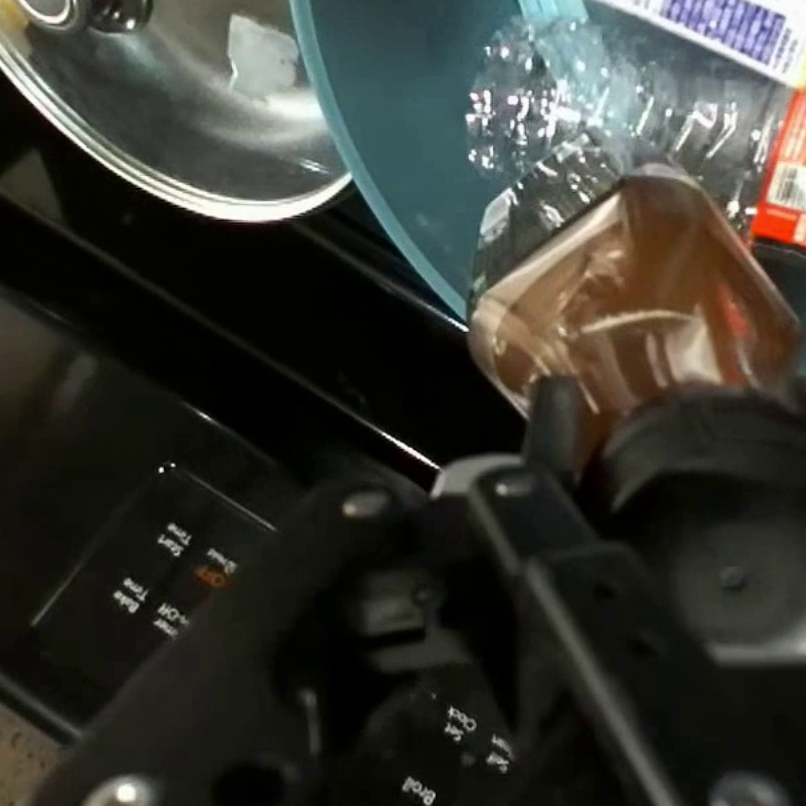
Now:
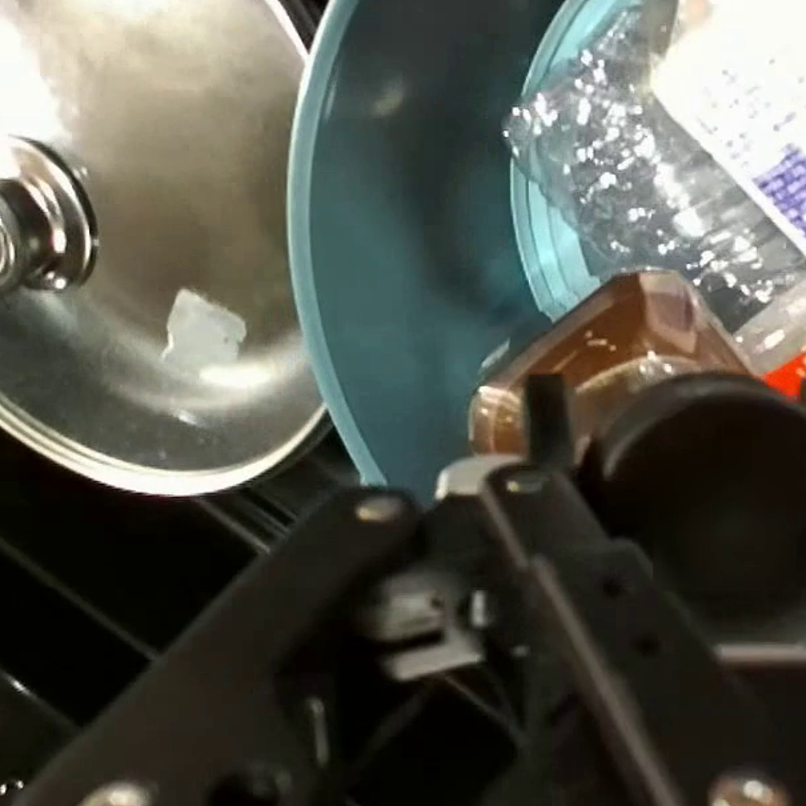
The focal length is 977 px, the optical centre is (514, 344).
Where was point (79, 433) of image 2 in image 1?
[180, 172]
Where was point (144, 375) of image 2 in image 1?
[220, 106]
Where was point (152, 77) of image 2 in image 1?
out of view
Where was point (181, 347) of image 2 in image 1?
[245, 73]
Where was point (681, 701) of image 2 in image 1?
on the gripper
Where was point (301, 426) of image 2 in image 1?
hidden
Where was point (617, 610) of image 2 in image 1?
on the gripper
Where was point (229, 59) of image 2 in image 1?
out of view
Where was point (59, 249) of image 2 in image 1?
out of view
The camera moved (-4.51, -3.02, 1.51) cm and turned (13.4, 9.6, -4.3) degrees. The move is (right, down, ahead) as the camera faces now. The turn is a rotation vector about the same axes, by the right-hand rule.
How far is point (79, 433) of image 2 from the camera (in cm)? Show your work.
Match in image 1: (180, 172)
Lens distortion: small
With the camera's turn undone = (180, 172) rotated by (-13.4, -9.6, 4.3) degrees = (-2, 366)
Disparity in x = -2 - 79 = -81 px
Pixels from centre = -2 - 514 = -516 px
Depth = (focal length × move right - pixels from centre × move ahead) / disparity = (977 × (-4.51) - (-516) × 1.51) / (-81) = (-4406.27 - (-779.16)) / (-81) = -3627.11 / (-81) = 44.8 cm
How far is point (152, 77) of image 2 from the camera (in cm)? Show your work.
Match in image 1: out of view, so can't triangulate
Depth ≈ 43.3 cm
